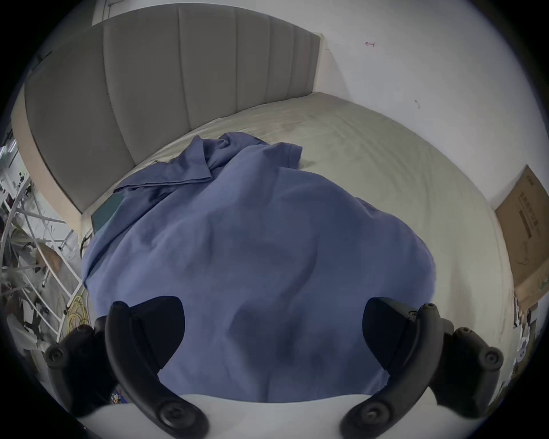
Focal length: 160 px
Which of the two, the spot at pixel column 224, row 119 or the spot at pixel column 337, row 175, is further from the camera?
The spot at pixel column 224, row 119
how far away is the spot at pixel column 281, row 130 from the spot at pixel column 283, row 80
In centimetres, please. Roughly is fine. Don't use digits.
Thirty-seven centimetres
I'd like the distance from the camera to the spot at pixel column 331, row 130. In centimetres, please. Roughly is fine. Don't use digits.
Thirty-five centimetres
i need the depth for the spot at pixel column 351, row 114
In centimetres, please. Roughly is fine. Don't use digits.
Forty-nine centimetres
Camera-wise, the spot at pixel column 155, row 152 or the spot at pixel column 283, row 80, which is closer?
The spot at pixel column 155, row 152
How far is the spot at pixel column 281, row 130 from where the picture was taken, in centimetres? Roughly is fine. Don't use digits.
Thirty-three centimetres
How far is the spot at pixel column 337, row 175 located from the spot at pixel column 351, row 114, in centimetres? Roughly is fine. Don't use digits.
Forty-five centimetres
Based on this photo, what's the distance between the spot at pixel column 155, row 152 and the spot at pixel column 224, row 119, in centimetres? Roughly is fine. Don't use digits.
Nineteen centimetres
